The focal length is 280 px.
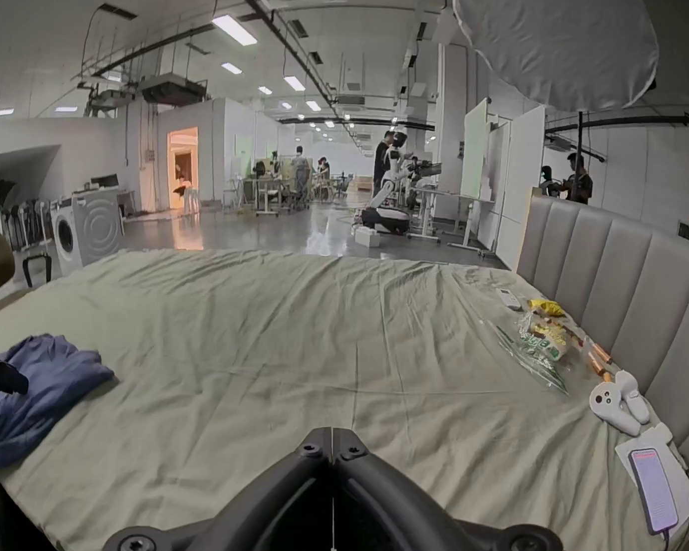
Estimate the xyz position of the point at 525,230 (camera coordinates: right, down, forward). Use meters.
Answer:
(0.744, -0.204, 1.013)

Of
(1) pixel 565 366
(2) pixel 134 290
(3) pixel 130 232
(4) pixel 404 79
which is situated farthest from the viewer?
(4) pixel 404 79

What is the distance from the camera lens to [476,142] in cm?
363.4

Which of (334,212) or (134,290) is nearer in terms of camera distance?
(134,290)

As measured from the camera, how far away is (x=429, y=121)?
21.038 feet

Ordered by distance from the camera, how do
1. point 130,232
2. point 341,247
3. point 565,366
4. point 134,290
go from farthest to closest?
point 130,232 > point 341,247 > point 134,290 > point 565,366

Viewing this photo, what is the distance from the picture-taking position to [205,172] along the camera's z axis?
21.126 feet

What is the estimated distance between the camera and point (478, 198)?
11.269ft

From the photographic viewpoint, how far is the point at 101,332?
1.605 feet

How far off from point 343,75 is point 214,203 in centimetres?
480.1

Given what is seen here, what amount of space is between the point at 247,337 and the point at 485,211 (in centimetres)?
405.0

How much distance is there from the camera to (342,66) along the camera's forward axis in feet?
21.067

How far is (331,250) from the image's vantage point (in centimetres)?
317.5

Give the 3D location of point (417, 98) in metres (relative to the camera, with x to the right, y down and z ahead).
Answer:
(1.832, -4.512, 6.185)

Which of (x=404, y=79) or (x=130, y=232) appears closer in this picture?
(x=130, y=232)

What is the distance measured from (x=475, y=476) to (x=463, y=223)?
5.387m

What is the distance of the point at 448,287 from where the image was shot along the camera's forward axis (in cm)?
87.6

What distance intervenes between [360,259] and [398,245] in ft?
8.230

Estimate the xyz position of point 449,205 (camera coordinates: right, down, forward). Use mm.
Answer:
(1965, -1354, 5063)

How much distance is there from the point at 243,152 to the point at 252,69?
2.428m

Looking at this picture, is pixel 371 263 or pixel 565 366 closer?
pixel 565 366

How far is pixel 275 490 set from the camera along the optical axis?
0.062 m

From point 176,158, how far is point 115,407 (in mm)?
8063
